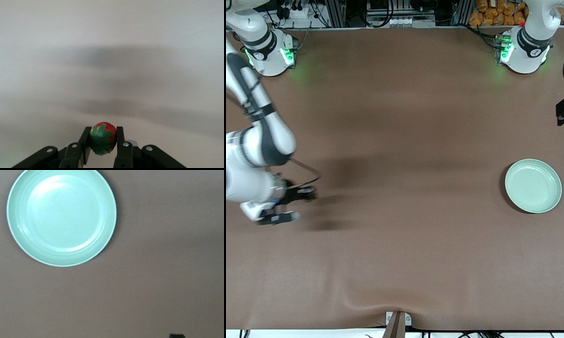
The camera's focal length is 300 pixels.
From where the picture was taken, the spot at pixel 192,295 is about 60.6 cm away.
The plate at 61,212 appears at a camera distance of 55.2 cm.
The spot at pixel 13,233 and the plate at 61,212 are 9.7 cm apart.
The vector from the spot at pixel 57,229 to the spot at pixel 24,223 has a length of 6.4 cm.
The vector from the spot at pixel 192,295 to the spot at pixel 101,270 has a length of 18.8 cm.
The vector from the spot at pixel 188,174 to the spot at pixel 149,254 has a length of 16.6 cm.
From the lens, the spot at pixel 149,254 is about 58.1 cm away.
